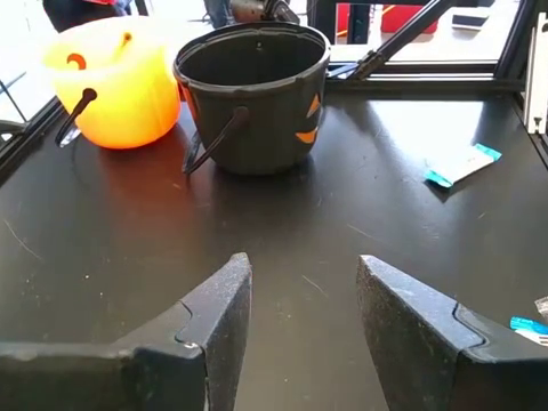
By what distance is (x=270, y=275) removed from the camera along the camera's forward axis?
1.195 ft

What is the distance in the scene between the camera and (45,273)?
0.385 meters

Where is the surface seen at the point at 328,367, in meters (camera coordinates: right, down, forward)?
(0.044, 0.131, 0.300)

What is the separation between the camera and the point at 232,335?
3.17 inches

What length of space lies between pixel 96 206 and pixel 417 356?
45.9 centimetres

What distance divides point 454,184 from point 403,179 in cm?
5.7

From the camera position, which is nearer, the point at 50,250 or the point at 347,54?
the point at 50,250

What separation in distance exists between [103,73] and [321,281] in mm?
339

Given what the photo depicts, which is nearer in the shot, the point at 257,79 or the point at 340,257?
the point at 340,257

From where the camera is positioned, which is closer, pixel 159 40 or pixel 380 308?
pixel 380 308

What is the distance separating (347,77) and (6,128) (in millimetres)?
537

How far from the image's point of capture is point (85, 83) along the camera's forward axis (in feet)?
1.396

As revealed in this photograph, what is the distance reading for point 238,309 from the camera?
0.086 m

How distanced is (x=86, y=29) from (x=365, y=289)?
1.992ft

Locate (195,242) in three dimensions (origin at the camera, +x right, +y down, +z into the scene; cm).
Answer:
(-8.6, 4.1, 40.0)

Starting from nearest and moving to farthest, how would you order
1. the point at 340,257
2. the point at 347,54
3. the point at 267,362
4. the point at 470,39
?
the point at 267,362, the point at 340,257, the point at 347,54, the point at 470,39

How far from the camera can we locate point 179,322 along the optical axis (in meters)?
0.066

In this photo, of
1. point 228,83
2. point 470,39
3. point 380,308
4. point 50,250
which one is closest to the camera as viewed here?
point 380,308

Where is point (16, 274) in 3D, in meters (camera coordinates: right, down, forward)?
(-0.280, 0.075, 0.387)

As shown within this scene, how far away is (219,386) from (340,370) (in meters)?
0.253

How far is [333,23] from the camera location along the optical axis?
3.085 feet

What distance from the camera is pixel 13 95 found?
2.507 m

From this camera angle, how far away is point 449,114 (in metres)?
0.532
